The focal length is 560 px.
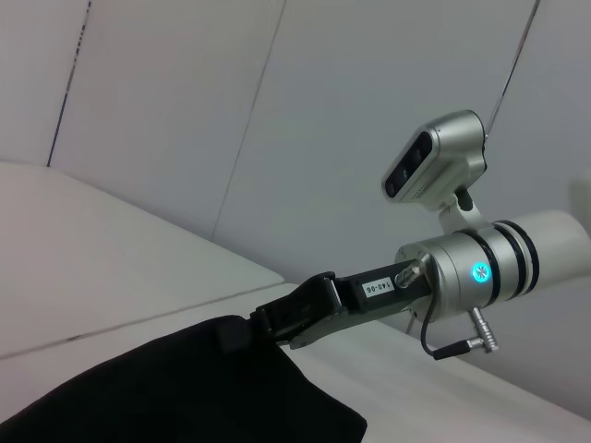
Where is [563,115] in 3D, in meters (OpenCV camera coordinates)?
(0.375, -0.149, 0.777)

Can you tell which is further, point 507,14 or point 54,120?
point 54,120

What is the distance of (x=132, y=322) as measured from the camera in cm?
58.1

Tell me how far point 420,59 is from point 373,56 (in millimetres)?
72

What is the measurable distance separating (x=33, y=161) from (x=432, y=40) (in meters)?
0.757

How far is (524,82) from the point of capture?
0.792 metres

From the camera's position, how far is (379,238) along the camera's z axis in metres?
0.895

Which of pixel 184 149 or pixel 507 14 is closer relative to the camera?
pixel 507 14

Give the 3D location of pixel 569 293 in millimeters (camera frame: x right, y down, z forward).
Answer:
(391, 96, 795)

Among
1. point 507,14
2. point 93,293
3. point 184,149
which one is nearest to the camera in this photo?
point 93,293

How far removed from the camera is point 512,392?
2.494 ft

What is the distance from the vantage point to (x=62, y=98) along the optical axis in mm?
1078

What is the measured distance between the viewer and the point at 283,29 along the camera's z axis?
0.921m

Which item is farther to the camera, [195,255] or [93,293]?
[195,255]

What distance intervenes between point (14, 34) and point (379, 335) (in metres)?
0.779

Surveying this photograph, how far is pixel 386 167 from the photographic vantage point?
87.8 centimetres

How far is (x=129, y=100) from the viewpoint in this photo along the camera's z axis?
3.425ft

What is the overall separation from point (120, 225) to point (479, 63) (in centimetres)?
59.9

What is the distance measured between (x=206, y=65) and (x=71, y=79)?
0.283m

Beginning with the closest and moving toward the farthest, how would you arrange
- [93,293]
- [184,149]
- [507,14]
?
[93,293]
[507,14]
[184,149]

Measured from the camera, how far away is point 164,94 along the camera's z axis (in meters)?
1.018

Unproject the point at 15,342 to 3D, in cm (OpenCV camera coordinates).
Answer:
(-22.6, 9.8, 46.9)

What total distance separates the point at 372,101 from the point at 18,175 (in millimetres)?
617
